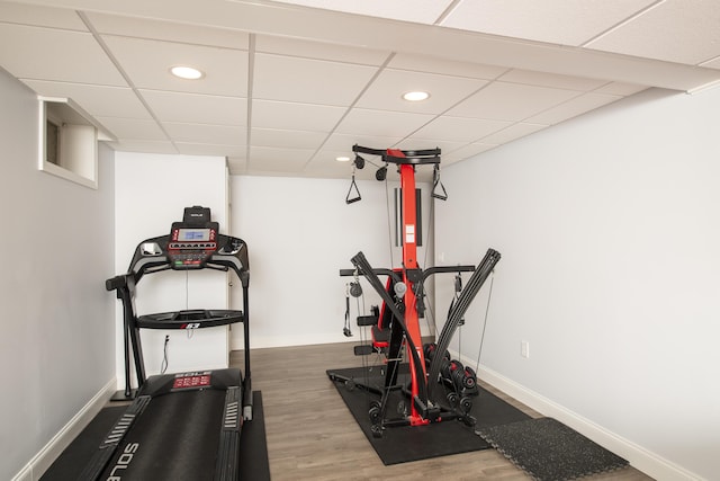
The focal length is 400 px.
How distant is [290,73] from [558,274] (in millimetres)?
2271

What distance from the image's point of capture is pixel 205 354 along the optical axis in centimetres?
383

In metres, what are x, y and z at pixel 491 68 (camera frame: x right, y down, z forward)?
(0.65, -0.85, 1.96)

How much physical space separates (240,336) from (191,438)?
2573 millimetres

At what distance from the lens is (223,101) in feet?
7.78

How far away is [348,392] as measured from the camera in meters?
3.41

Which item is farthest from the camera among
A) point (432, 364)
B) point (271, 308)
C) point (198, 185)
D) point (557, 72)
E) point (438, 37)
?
point (271, 308)

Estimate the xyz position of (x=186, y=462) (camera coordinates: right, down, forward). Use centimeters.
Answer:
(-91, 116, 207)

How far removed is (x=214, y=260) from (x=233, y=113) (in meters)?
1.31

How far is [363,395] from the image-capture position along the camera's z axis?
3.33 m

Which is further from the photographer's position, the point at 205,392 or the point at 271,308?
the point at 271,308

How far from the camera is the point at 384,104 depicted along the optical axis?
244 centimetres

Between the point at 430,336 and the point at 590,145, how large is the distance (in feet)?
11.3

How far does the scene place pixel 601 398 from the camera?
100.0 inches

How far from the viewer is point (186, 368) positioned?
12.4 ft

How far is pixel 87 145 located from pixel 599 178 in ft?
12.1

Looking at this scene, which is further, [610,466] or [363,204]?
[363,204]

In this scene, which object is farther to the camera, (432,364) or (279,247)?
(279,247)

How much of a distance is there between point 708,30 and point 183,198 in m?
3.82

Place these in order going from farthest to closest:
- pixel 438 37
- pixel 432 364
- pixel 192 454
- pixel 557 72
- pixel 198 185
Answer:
pixel 198 185 > pixel 432 364 > pixel 192 454 > pixel 557 72 > pixel 438 37

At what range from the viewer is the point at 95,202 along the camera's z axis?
10.4 ft

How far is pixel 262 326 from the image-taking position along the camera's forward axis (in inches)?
193

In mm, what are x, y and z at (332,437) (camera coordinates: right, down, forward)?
(-184, 1316, 2650)
